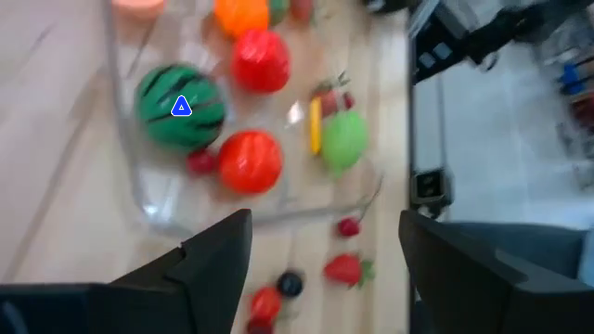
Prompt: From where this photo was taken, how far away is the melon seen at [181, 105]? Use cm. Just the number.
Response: 19.5

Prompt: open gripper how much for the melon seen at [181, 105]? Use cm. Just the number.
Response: 5.6

